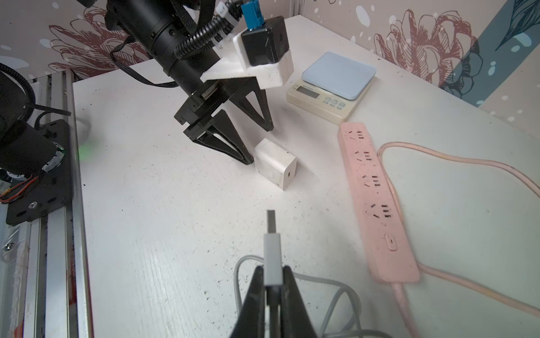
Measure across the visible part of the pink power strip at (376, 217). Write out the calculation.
True size: about 22.7 cm
Endpoints: (344, 122), (398, 282)
Size in pixels = sqrt((398 - 344)^2 + (282 - 122)^2) = 169 px
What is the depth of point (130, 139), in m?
0.353
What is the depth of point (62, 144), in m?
0.334
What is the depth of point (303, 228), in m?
0.259
